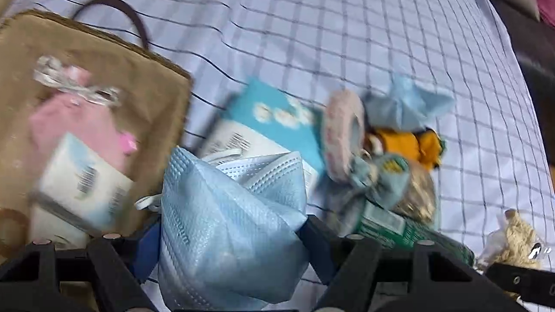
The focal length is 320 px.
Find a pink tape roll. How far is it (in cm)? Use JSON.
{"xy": [346, 132], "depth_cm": 28.0}
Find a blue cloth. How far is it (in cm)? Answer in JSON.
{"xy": [406, 102], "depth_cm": 29.4}
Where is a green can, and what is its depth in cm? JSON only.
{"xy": [402, 234], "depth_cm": 25.5}
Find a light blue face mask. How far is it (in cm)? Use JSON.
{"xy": [229, 232], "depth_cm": 12.7}
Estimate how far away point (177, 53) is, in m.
0.339
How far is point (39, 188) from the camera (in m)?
0.187
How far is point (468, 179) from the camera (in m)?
0.324
